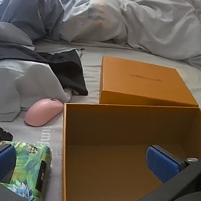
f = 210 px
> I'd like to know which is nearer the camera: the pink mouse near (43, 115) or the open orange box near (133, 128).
Closer: the open orange box
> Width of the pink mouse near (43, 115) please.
roughly 54 millimeters
